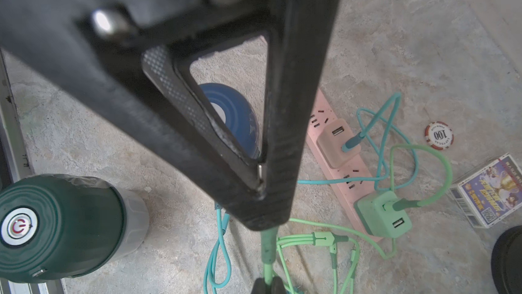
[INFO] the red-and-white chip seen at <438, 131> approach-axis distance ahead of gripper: 9.3 in
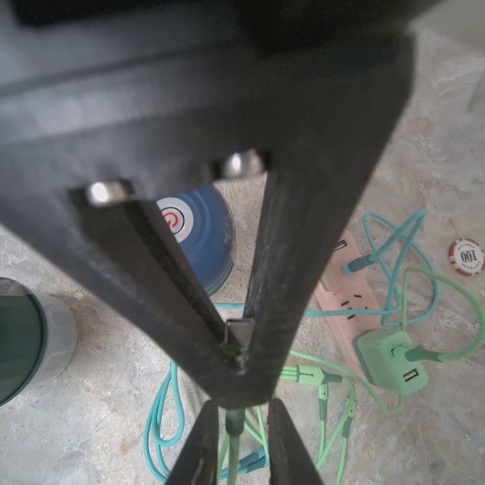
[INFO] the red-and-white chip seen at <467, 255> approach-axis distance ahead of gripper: 8.5 in
